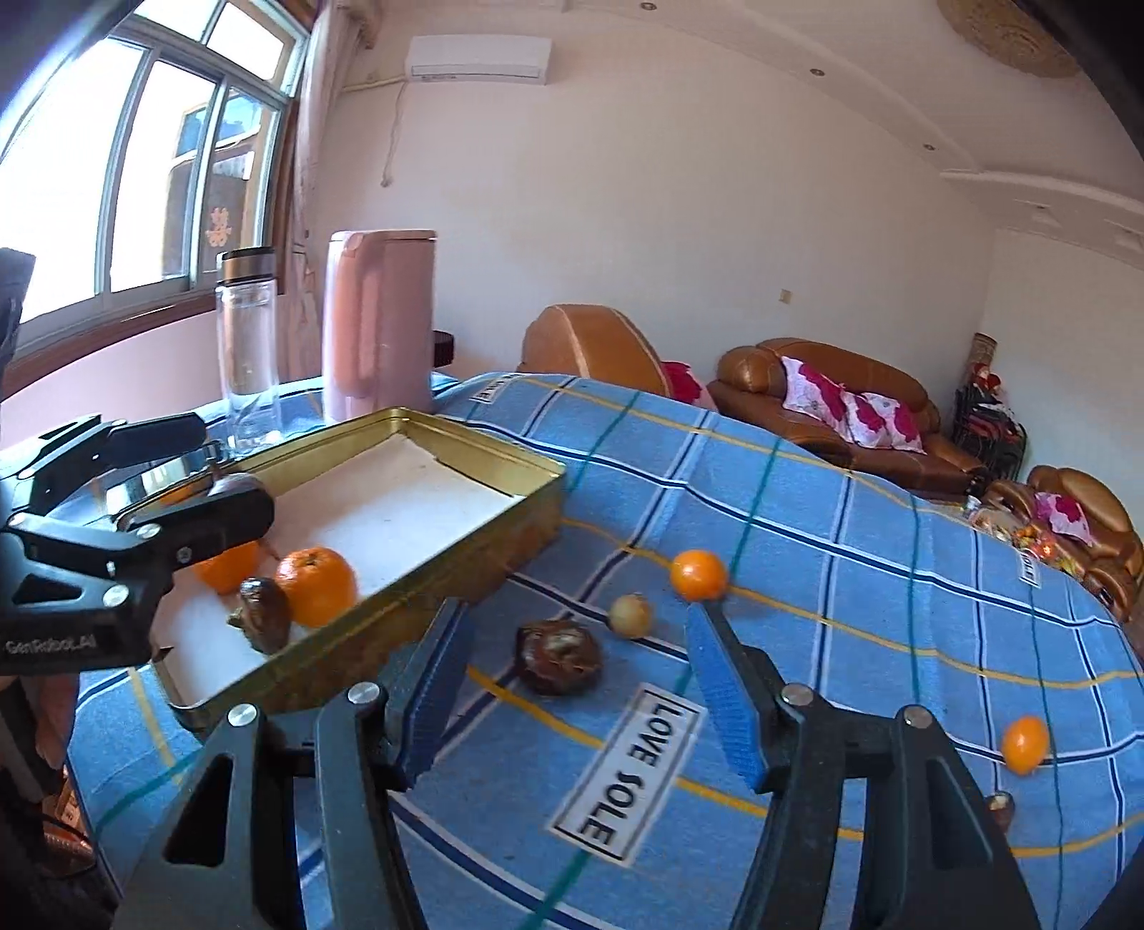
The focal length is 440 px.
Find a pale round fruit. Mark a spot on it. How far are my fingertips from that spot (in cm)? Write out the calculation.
Where the fingertips would meet: at (580, 613), depth ≈ 12.9 cm
Pale round fruit: at (629, 618), depth ≈ 23.4 cm
Ahead = object depth − fingertip depth = 23.4 − 12.9 = 10.5 cm
Right of the fingertips ≈ 2.8 cm
Down from the fingertips ≈ 3.3 cm
Straight-line distance = √(ahead² + right² + down²) = √(10.5² + 2.8² + 3.3²) = 11.4 cm
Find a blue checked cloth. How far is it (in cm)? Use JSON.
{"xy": [867, 592], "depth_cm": 28.2}
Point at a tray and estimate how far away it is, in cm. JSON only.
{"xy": [343, 654], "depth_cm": 16.1}
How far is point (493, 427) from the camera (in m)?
0.447
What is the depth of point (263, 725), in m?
0.062
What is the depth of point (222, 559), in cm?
19.2
